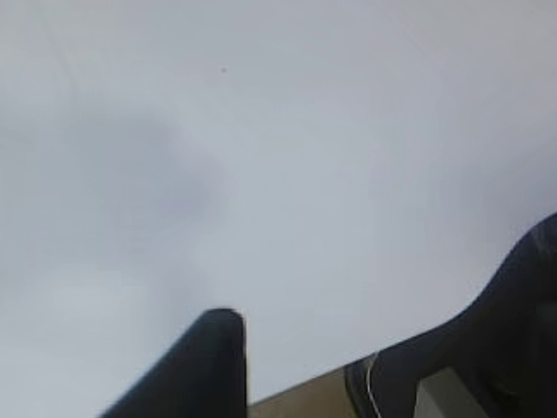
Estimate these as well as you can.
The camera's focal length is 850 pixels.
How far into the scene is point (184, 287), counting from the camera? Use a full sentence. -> Point (184, 287) sits 35 centimeters from the camera.
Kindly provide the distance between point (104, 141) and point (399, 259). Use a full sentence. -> From point (104, 141) to point (399, 259) it is 13 centimeters.
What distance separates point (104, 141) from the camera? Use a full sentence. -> Point (104, 141) is at a depth of 35 centimeters.
